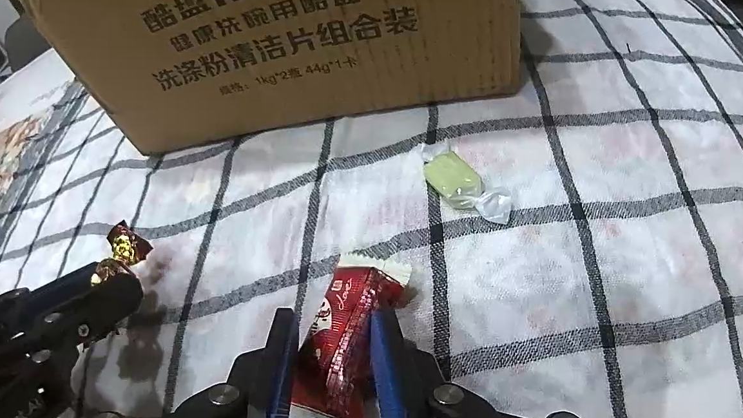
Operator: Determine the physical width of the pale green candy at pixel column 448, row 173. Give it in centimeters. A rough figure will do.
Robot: ~2 centimeters
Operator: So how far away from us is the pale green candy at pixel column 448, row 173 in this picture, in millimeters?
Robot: ~159 millimeters
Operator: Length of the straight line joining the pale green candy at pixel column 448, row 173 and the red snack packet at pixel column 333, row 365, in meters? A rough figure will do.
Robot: ~0.09 meters
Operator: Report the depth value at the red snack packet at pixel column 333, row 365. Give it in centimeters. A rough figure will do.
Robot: ~12 centimeters
